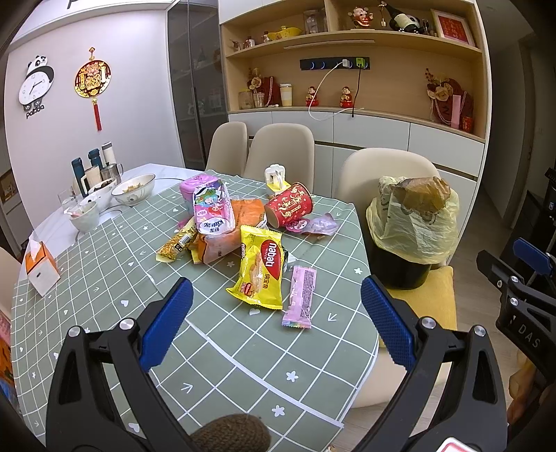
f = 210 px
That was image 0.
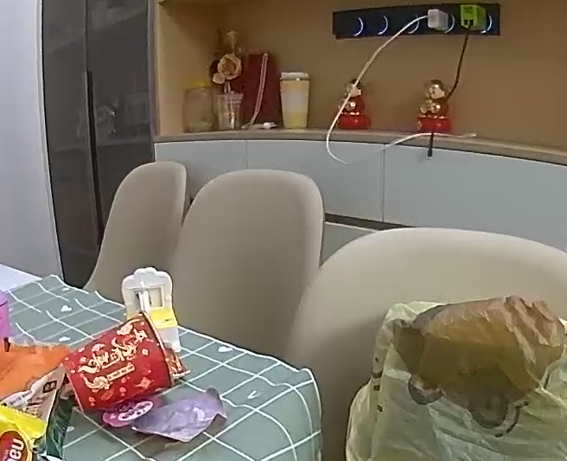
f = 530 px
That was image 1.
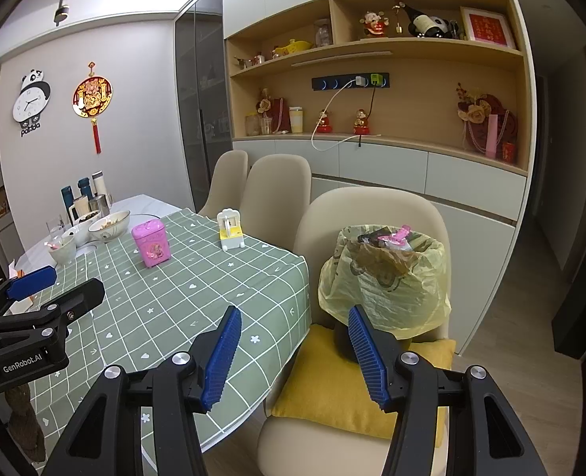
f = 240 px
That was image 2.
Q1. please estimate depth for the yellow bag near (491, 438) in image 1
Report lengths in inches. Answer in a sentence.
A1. It's roughly 14.0 in from the lens.

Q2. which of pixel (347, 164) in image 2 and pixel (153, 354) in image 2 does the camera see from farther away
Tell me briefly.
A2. Pixel (347, 164) in image 2, I'd say.

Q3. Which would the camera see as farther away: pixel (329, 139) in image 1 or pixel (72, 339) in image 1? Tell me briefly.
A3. Farther: pixel (329, 139) in image 1

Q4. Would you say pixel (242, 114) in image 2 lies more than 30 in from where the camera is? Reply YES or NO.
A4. YES.

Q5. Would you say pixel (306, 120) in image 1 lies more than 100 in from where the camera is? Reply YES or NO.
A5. NO.

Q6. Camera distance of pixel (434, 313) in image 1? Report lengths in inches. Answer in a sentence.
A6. I'd estimate 16.0 in.

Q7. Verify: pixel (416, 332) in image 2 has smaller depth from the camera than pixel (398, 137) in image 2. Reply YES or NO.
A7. YES.

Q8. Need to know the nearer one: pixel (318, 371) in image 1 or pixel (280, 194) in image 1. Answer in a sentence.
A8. Pretty sure it's pixel (318, 371) in image 1.

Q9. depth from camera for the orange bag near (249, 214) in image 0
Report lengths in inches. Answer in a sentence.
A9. The orange bag near (249, 214) in image 0 sits about 14.9 in away.

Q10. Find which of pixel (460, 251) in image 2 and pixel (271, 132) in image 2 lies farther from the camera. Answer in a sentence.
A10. Pixel (271, 132) in image 2 is the farther one.

